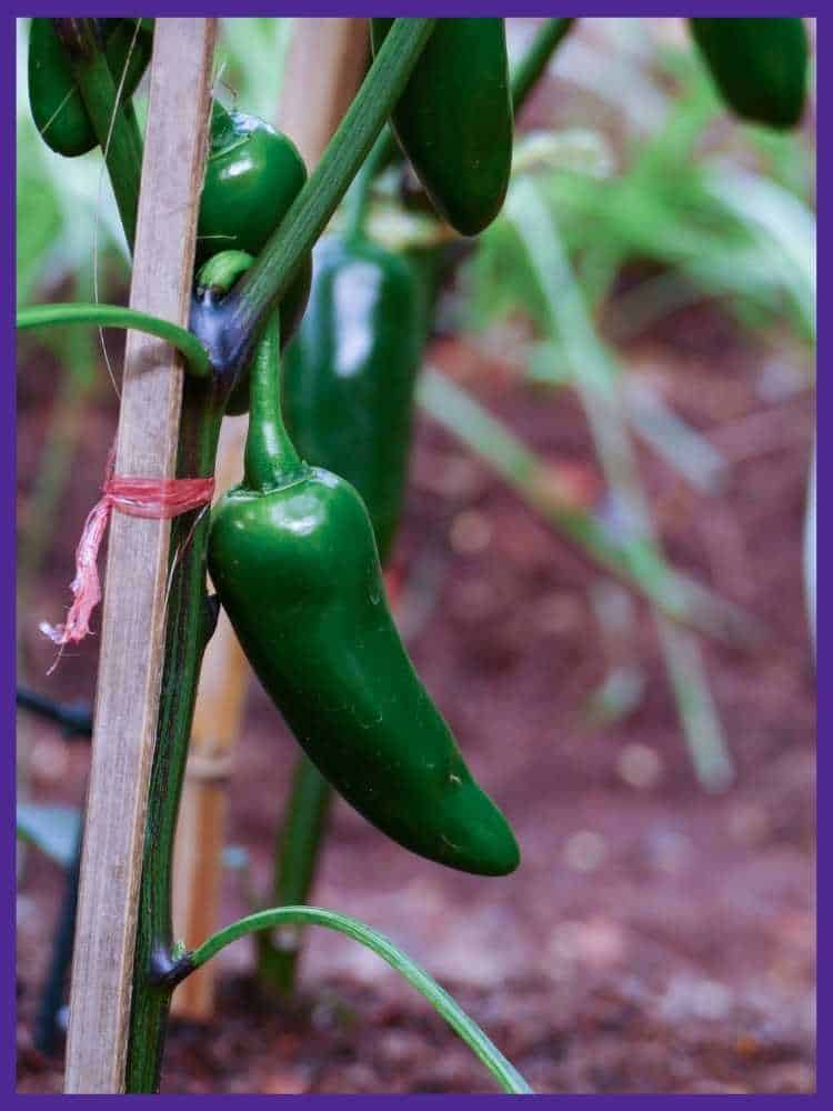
How broad is the green jalapeno pepper at (342, 647)? Answer in inches. Return JSON.

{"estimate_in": 1.0}

How far is the green jalapeno pepper at (342, 647) from me, looking through this camera? Answer in inches. Return JSON.

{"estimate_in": 13.8}

gripper aperture needed for the bamboo stake at (134, 562)? Answer in inches. Return JSON.

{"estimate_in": 0.4}

How far off is the bamboo stake at (134, 562) from whoever took this picture? Answer in inches. Return JSON.

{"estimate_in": 13.5}

What's your best estimate of how long the green jalapeno pepper at (342, 647) is? Answer in inches. Return JSON.

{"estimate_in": 3.7}

